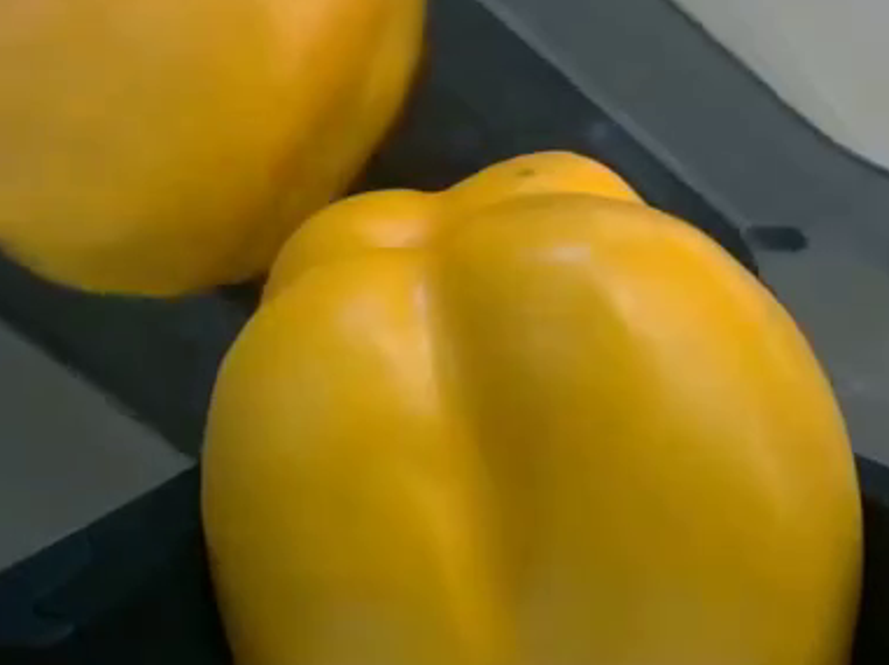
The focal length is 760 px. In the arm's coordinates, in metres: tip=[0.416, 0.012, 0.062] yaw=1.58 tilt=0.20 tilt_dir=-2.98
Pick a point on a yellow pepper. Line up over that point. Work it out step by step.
Yellow pepper: at (533, 514)
Spot straight below the gripper: (549, 478)
Gap right in the picture ≈ -0.004 m
Gap up in the picture ≈ 0.009 m, ignoring height (the point only appears below the landing spot because of the viewpoint)
Picture right, in the arm's axes = (cos(yaw), sin(yaw)) = (cos(1.58), sin(1.58)) = (-0.009, 1.000)
Picture up, in the arm's axes = (-sin(yaw), cos(yaw)) = (-1.000, -0.009)
Move = gap right * picture right + gap up * picture up = -0.004 * (-0.009, 1.000) + 0.009 * (-1.000, -0.009) = (-0.009, -0.004) m
Target = tip + move = (0.416, 0.012) + (-0.009, -0.004) = (0.407, 0.008) m
Length of the move = sqrt((-0.009)^2 + (-0.004)^2) = 0.010 m
Lined up to begin with (within 0.02 m)? 0.010 < 0.02, so yes
